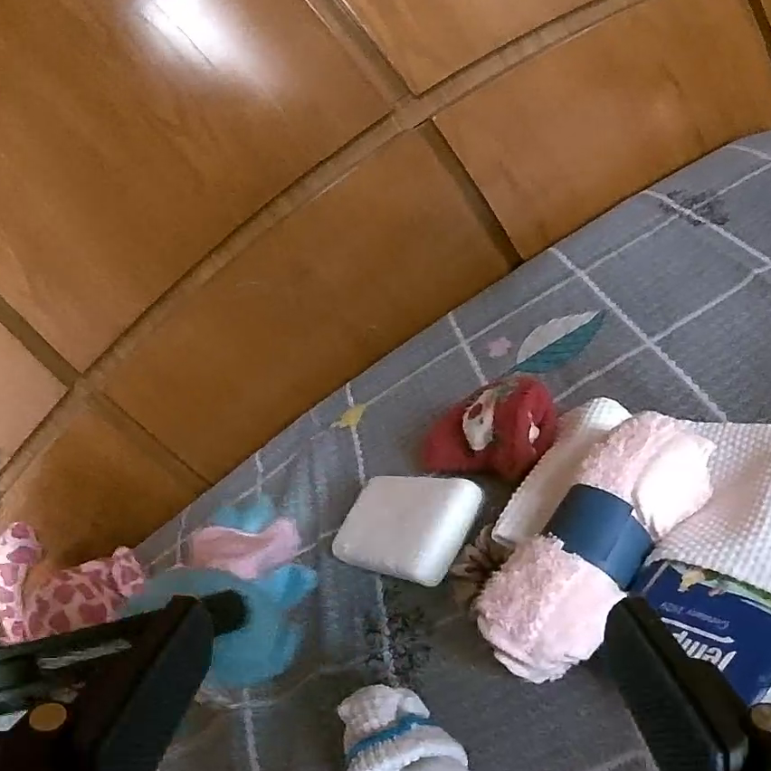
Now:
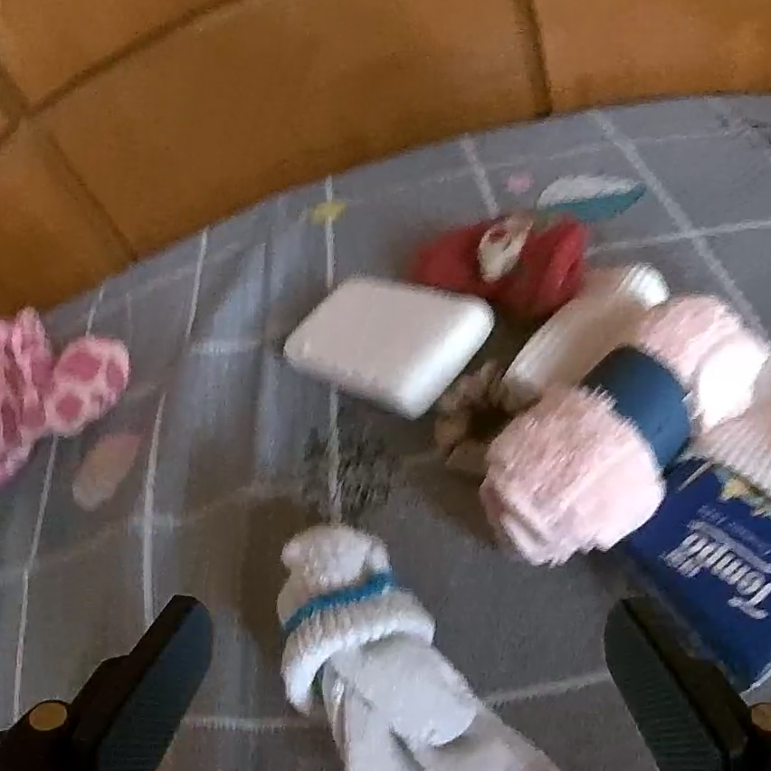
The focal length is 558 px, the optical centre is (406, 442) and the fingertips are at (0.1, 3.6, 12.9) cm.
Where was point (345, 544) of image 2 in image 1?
[380, 697]
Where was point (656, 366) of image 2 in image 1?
[603, 493]
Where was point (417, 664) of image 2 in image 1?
out of view
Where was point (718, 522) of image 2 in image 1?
[677, 613]
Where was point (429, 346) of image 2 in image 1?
[434, 523]
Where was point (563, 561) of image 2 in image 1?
[560, 676]
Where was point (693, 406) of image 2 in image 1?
[642, 519]
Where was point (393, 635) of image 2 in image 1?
[422, 759]
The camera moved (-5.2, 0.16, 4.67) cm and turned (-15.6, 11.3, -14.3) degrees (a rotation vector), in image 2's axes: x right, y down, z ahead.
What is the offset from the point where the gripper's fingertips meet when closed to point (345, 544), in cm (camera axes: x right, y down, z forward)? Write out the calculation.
In image 1: (380, 697)
Lens distortion: noticeable, but triangulation still works here
With the camera's turn undone = (380, 697) rotated by (15.6, -11.3, 14.3) degrees = (232, 510)
Disparity in x = 232 − 345 = -113 px
Pixels from centre = 232 − 406 = -174 px
Depth = (focal length × move right − pixels from centre × move ahead) ÷ disparity = (558 × (-5.2) − (-174) × 4.67) ÷ (-113) = (-2901.6 − (-812.58)) ÷ (-113) = -2089.02 ÷ (-113) = 18.5 cm
Right of the camera = (x − centre x) × depth ÷ focal length = (345 − 406) × 18.5 ÷ 558 = -2.0 cm
Down from the camera = (y − centre y) × depth ÷ focal length = (544 − 442) × 18.5 ÷ 558 = 3.4 cm
Offset = (right, down, depth) − fingertips = (-2.0, 3.4, 18.5) − (0.1, 3.6, 12.9) = (-2.1, -0.2, 5.6) cm
Would closing now pinch that exact spot? no
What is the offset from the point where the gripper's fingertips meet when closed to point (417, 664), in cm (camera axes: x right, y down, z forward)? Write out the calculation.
In image 1: out of view, so can't triangulate
Estimated depth ≈ 15.7 cm
Right of the camera ≈ 0.3 cm
Down from the camera ≈ 6.6 cm
Offset = (right, down, depth) − fingertips = (0.3, 6.6, 15.7) − (0.1, 3.6, 12.9) = (0.2, 3.0, 2.8) cm
Would closing now pinch that exact spot? no
